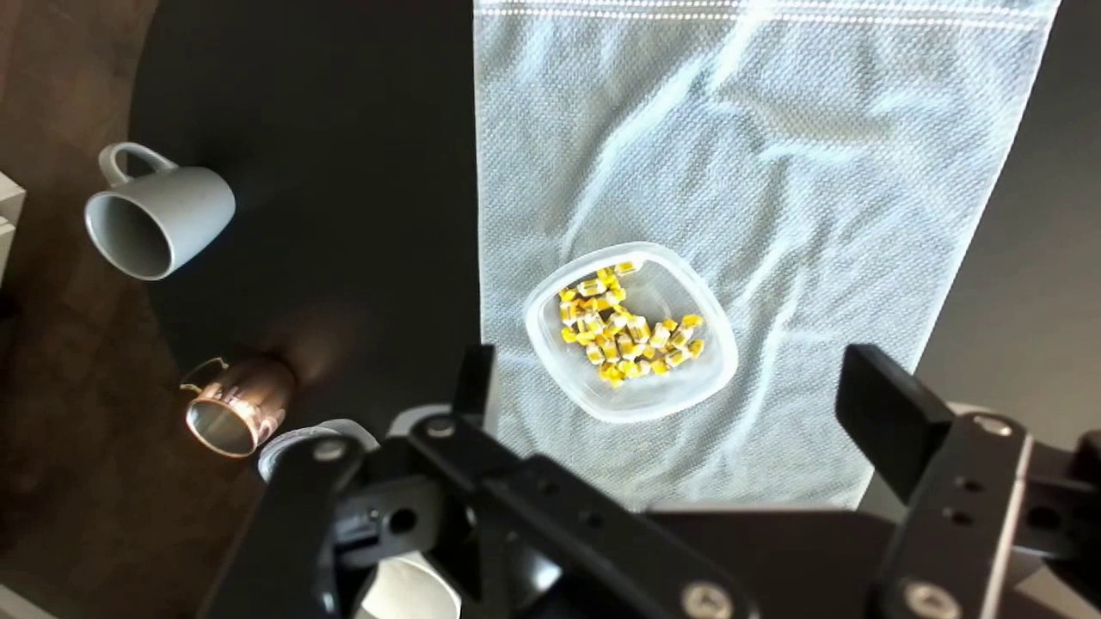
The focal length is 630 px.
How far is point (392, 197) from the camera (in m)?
0.609
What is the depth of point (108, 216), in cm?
59.0
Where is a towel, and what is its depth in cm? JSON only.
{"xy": [774, 136], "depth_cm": 48.9}
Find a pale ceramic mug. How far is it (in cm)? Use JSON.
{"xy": [162, 213], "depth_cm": 56.9}
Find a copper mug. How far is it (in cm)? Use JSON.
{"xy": [235, 415], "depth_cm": 71.0}
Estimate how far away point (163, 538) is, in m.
2.725
